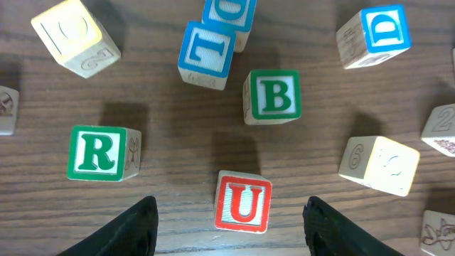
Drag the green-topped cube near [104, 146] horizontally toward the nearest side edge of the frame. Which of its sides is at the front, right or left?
left
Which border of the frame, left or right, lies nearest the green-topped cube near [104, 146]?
left
